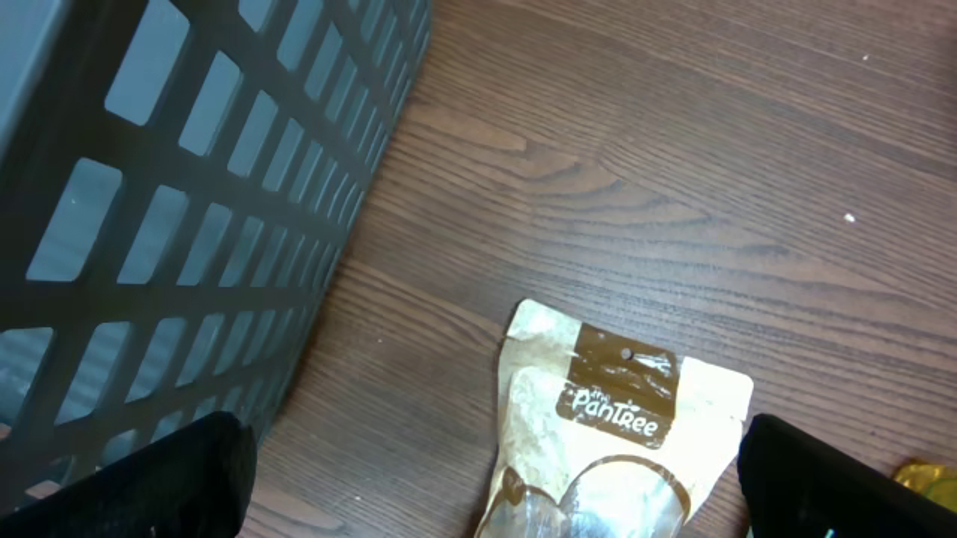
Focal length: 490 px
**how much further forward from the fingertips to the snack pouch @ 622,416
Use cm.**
~15.8 centimetres

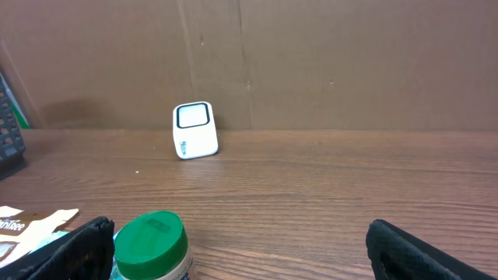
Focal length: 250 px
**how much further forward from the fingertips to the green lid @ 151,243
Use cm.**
~9.6 centimetres

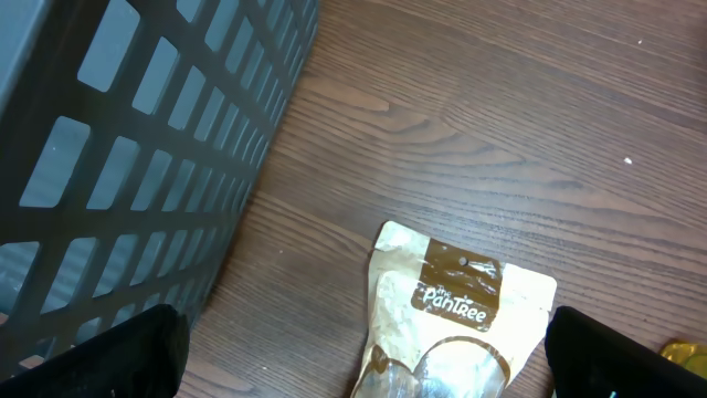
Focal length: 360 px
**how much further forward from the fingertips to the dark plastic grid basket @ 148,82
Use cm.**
~6.5 centimetres

